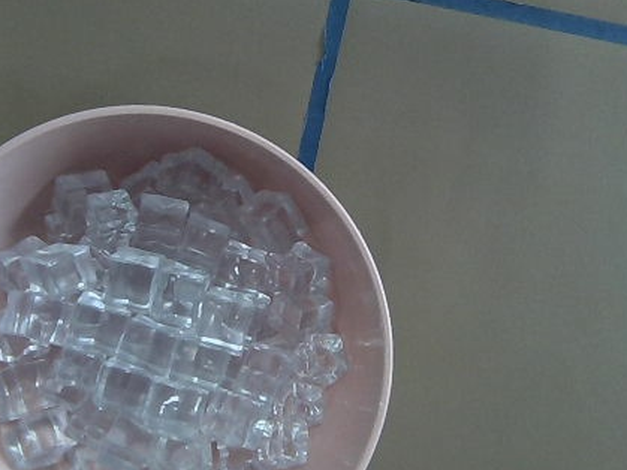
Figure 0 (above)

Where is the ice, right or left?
left

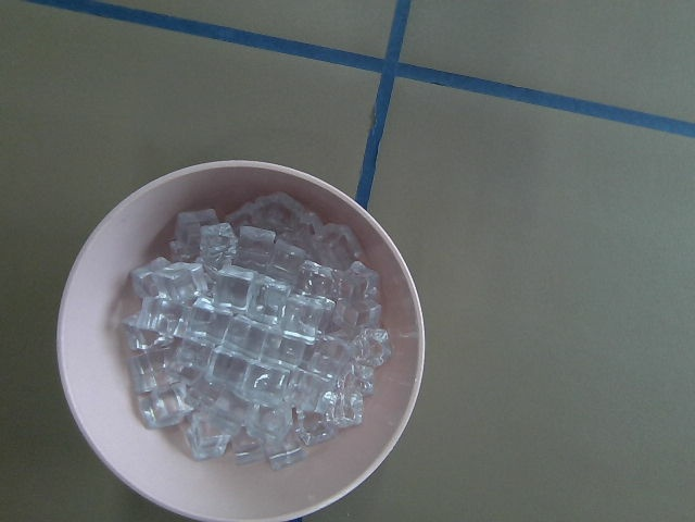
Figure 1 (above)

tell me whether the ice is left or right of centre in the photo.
left

